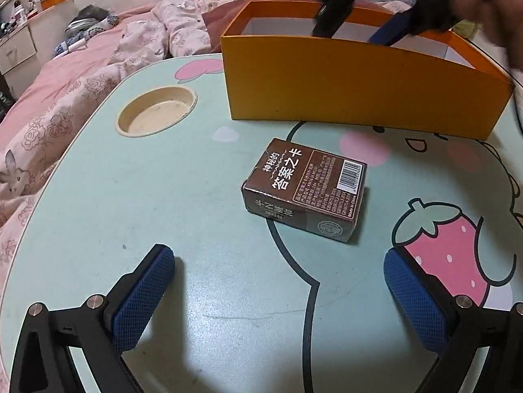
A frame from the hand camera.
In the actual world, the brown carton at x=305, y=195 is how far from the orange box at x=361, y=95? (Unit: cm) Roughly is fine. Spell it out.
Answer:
Nine centimetres.
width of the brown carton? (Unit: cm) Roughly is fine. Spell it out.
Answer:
Five centimetres.
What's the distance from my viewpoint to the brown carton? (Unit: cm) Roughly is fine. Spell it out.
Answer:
Eleven centimetres.
